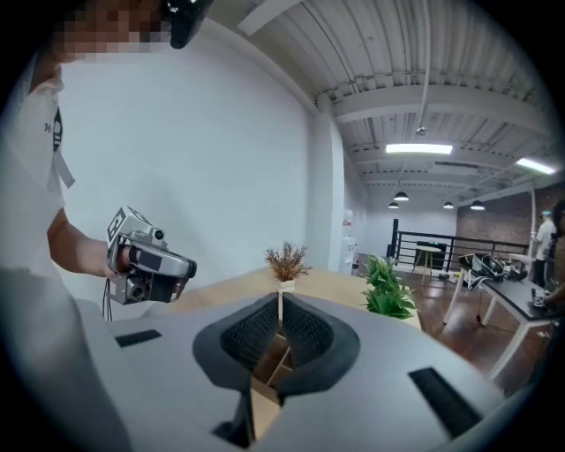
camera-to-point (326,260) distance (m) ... 1.53
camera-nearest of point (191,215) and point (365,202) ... point (191,215)
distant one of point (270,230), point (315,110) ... point (315,110)
